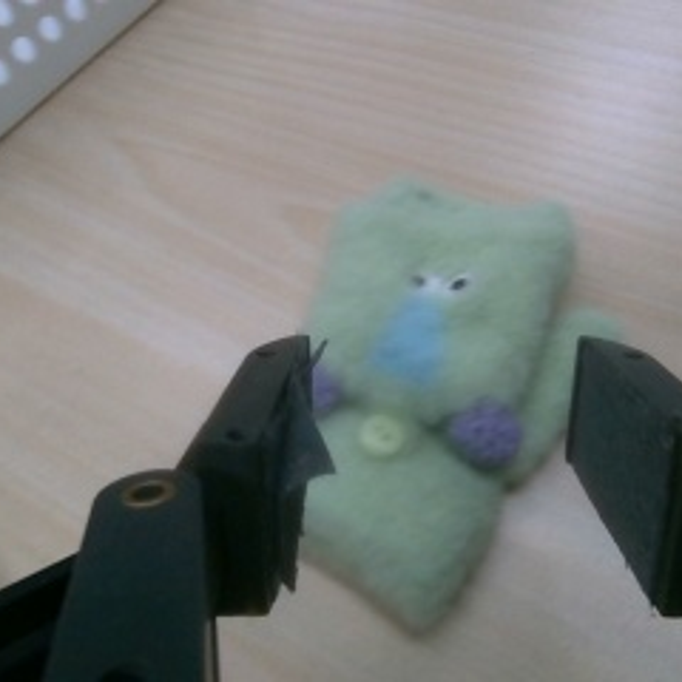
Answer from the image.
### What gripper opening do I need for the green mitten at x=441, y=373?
6.6 cm

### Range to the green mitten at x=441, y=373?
15.0 cm

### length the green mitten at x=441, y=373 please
10.8 cm

